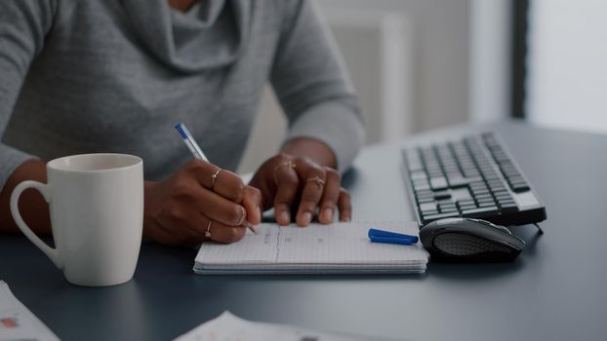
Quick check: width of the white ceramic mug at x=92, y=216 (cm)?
Something like 11.2 cm.

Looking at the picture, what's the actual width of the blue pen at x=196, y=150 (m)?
Around 0.009 m across.

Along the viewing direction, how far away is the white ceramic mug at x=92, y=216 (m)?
Close to 1.034 m.

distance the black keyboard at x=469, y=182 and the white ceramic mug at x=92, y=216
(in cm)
Looks like 44.1 cm.

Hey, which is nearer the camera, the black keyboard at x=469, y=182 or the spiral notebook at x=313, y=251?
The spiral notebook, it seems.

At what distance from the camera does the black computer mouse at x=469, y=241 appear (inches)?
Looks like 43.1 in.

